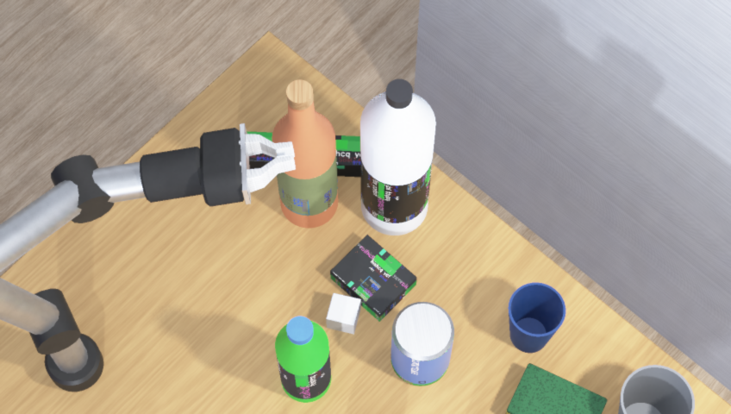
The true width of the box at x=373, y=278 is 9 cm.
